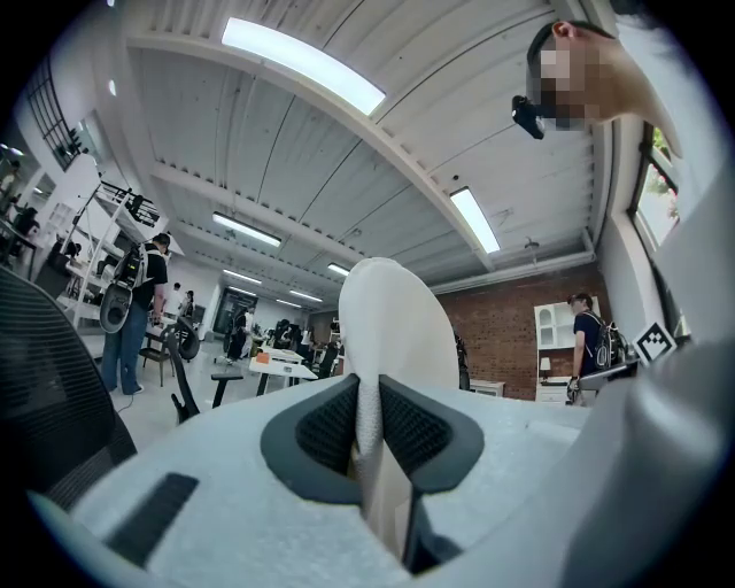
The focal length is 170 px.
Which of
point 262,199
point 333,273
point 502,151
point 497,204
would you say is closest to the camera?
point 502,151

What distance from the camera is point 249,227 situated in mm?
2301

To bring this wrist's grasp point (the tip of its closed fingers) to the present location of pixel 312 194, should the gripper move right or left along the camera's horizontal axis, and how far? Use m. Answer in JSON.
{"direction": "left", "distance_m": 0.733}

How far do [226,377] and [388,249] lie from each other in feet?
9.61

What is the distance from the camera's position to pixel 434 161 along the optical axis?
4.699 feet

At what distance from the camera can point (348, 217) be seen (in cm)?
246.1

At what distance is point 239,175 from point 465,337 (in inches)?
181.11

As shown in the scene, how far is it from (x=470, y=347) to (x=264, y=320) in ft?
17.35

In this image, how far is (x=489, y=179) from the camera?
1444 millimetres

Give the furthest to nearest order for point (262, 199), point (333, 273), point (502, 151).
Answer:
point (333, 273) → point (262, 199) → point (502, 151)

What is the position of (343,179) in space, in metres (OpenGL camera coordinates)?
(-0.272, 1.297, -1.824)

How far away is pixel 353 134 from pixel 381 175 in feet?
1.75

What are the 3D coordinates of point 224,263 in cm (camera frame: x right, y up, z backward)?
(-414.7, 77.5, -418.5)

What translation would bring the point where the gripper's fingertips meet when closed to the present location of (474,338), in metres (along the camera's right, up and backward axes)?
(2.037, -0.862, -2.816)

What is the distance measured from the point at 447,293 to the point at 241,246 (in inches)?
195.96

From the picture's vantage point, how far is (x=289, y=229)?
8.525 ft

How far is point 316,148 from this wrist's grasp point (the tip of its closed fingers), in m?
2.10

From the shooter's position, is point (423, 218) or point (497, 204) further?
point (423, 218)

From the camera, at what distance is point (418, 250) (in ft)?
9.89

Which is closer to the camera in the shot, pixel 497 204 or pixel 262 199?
pixel 497 204

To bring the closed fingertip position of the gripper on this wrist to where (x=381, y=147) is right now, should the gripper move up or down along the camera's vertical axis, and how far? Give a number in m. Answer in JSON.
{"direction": "up", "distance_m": 1.276}

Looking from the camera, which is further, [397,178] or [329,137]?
[397,178]

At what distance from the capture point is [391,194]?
1.95m

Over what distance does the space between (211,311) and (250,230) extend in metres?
3.57

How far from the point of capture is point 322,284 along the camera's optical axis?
491.6cm

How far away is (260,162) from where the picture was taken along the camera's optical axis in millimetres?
1604

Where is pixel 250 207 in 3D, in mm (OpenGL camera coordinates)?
(-1776, 1270, -2214)
